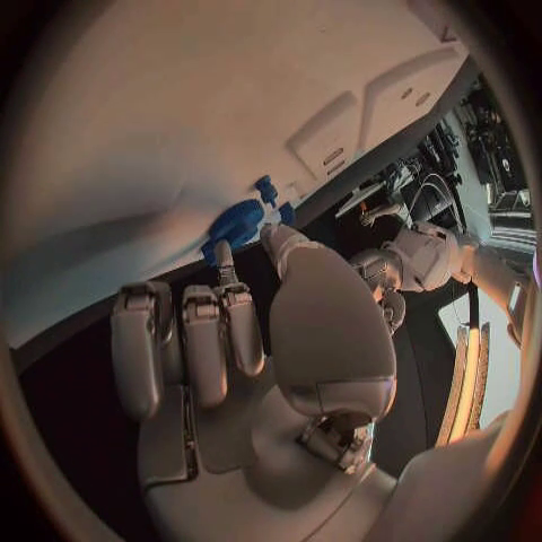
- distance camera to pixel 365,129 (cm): 10.1
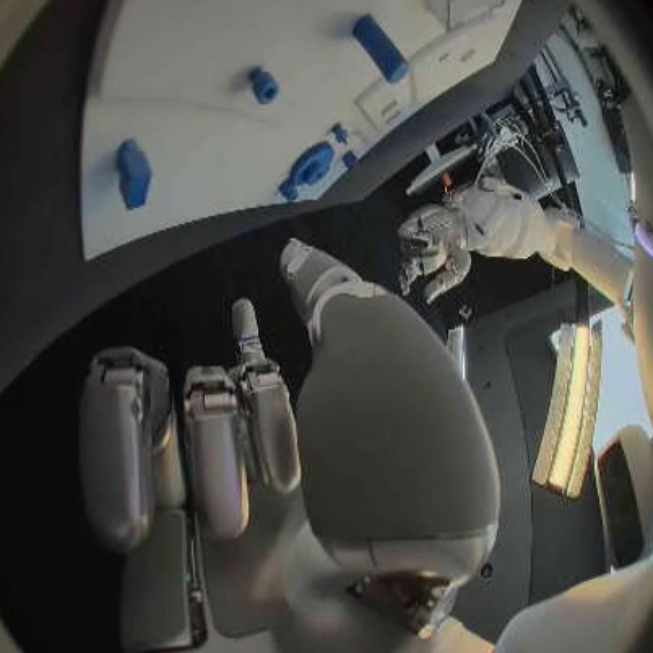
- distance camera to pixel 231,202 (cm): 21.1
